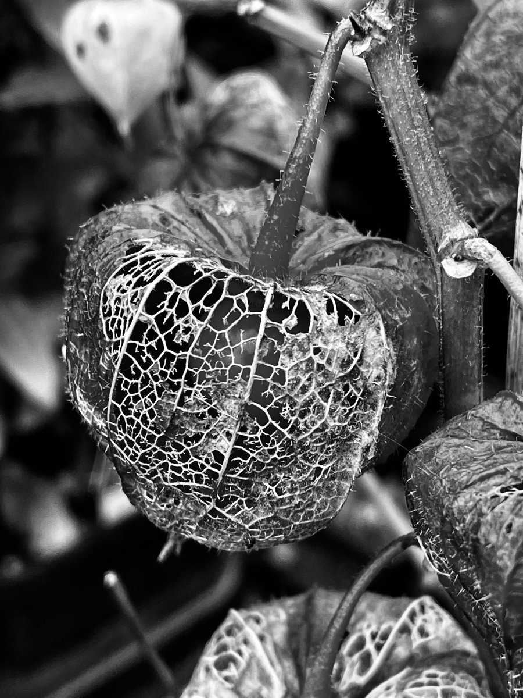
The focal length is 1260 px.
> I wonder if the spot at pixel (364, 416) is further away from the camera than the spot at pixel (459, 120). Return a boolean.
False
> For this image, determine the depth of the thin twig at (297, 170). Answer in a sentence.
The distance from the camera to the thin twig at (297, 170) is 5.4 inches.
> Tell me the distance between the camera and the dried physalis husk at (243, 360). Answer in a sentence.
The distance from the camera to the dried physalis husk at (243, 360) is 5.3 inches.
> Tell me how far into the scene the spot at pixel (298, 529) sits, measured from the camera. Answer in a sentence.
The photo places the spot at pixel (298, 529) at a depth of 5.5 inches.
